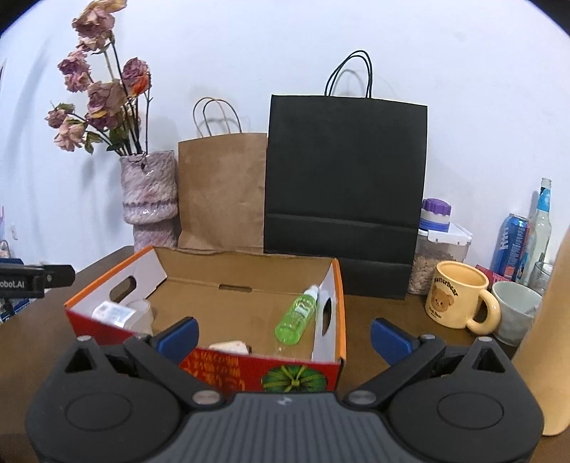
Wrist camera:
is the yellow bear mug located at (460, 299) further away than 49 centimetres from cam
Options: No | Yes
No
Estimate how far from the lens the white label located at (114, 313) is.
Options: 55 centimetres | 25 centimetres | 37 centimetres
25 centimetres
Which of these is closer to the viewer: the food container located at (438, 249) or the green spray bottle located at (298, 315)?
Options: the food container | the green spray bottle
the green spray bottle
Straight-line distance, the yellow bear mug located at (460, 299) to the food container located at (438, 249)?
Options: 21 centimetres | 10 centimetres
10 centimetres
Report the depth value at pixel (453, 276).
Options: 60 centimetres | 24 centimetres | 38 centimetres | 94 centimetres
38 centimetres
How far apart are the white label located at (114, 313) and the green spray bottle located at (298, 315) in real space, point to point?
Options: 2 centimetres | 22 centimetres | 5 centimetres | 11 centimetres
22 centimetres
